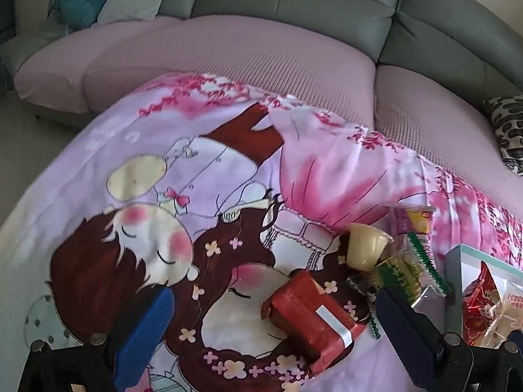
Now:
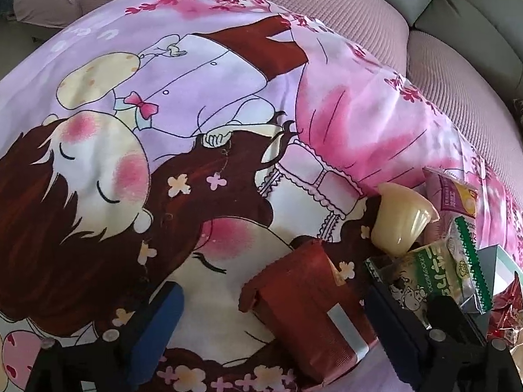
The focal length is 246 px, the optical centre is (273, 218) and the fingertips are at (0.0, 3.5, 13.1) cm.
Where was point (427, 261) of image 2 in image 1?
[388, 270]
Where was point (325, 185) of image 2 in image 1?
[308, 233]
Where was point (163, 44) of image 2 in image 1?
[179, 146]
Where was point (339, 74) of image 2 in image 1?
[309, 146]
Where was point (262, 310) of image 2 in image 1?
[276, 318]
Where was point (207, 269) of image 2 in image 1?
[238, 297]
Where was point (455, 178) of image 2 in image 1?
[411, 206]
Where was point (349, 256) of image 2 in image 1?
[331, 277]
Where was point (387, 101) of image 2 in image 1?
[350, 156]
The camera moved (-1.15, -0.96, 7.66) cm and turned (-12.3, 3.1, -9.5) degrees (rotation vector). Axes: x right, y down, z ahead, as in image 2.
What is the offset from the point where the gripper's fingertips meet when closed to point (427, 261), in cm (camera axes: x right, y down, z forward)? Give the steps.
Same point in image 1: (388, 270)
Lens distortion: too large to triangulate
Depth by eye ~ 12.2 cm
Right of the camera ~ 9.0 cm
Down from the camera ~ 2.5 cm
From the fingertips = (right, down, depth) - fingertips = (9.0, 2.5, 12.2) - (0.0, 3.5, 13.1) = (9.0, -1.0, -0.9) cm
Would closing now pinch that exact spot? no
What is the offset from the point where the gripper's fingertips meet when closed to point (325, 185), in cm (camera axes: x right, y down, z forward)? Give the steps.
Same point in image 1: (308, 233)
Lens distortion: small
Corrected for the turn = (308, 233) rotated by (12.3, -3.1, 9.5) degrees = (296, 185)
Shift in x = 296 - 325 = -29 px
Pixels from centre = 296 - 273 = 23 px
Depth = (focal length * move right - pixels from centre * move ahead) / shift = (246 * (-1.15) - 23 * 7.66) / (-29) = (-282.9 - 176.18) / (-29) = -459.08 / (-29) = 15.8 cm
Right of the camera ~ 3.5 cm
Down from the camera ~ -2.2 cm
From the fingertips = (right, down, depth) - fingertips = (3.5, -2.2, 15.8) - (0.0, 3.5, 13.1) = (3.5, -5.7, 2.7) cm
Would closing now pinch that exact spot? no
